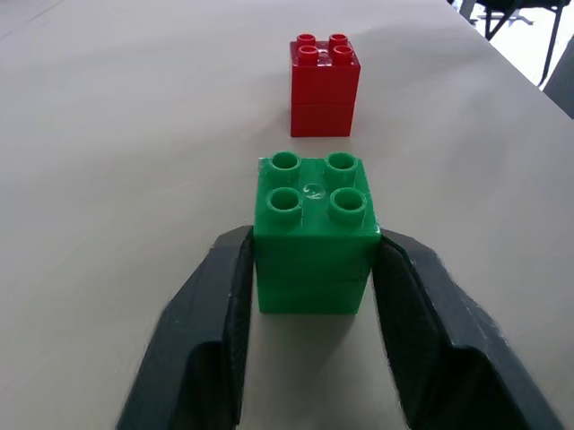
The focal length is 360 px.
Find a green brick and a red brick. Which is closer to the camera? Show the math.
Green brick: pixel (313, 233), depth ≈ 8.7 cm
Red brick: pixel (323, 85), depth ≈ 16.7 cm
Comparison: 8.7 < 16.7
Closer to the camera: green brick
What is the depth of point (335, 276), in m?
0.102
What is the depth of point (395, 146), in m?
0.170
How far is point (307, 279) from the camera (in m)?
0.103
